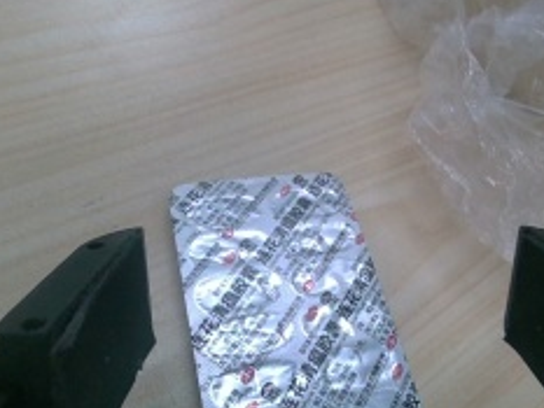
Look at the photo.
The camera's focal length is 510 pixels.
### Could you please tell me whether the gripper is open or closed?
It is open.

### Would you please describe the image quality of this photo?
Slightly blurry and low in resolution.

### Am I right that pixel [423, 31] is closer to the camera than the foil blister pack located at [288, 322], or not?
no

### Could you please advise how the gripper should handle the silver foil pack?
Please grip it gently by its side edges so that the foil and its contents aren't crushed.

